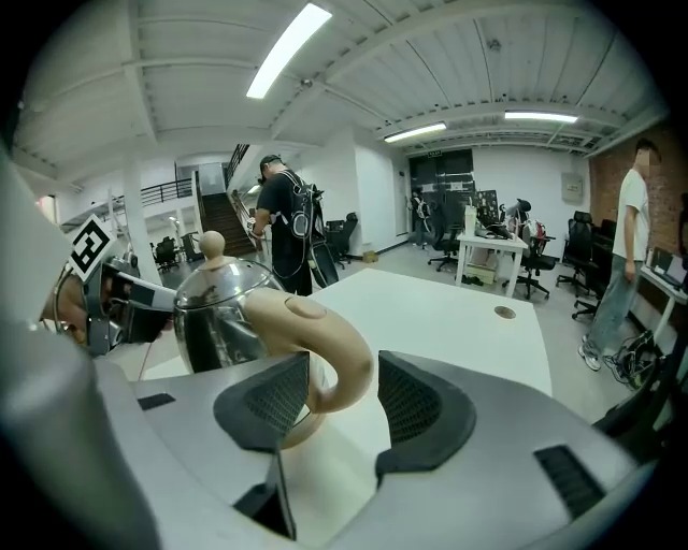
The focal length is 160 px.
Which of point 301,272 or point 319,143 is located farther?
point 319,143

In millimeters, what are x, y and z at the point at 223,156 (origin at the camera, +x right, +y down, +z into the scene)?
(-4428, -4319, 4460)

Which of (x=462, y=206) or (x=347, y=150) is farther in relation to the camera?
(x=462, y=206)

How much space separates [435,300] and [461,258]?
124.5 centimetres

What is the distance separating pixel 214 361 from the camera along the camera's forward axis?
0.345 feet

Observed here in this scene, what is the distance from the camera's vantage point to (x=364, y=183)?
3113 millimetres

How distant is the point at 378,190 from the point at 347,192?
82.3 centimetres

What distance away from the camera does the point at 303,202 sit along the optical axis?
1.101 metres

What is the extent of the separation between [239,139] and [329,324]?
11.990 feet

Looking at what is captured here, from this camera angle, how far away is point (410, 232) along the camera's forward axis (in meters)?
4.849

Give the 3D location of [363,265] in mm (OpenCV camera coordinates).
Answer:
(424, -128, 3178)

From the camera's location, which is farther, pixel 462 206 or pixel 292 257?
pixel 462 206

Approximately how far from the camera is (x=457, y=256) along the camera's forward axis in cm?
256.8

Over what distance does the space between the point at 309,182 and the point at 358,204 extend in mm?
1691

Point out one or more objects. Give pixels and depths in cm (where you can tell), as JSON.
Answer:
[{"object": "tan handle", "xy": [325, 347], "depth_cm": 11.2}, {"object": "white shirt", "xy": [635, 199]}, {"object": "lid knob", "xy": [213, 244]}]

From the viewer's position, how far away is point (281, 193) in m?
1.055

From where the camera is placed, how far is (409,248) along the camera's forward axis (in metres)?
4.012

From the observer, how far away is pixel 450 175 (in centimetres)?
355.2
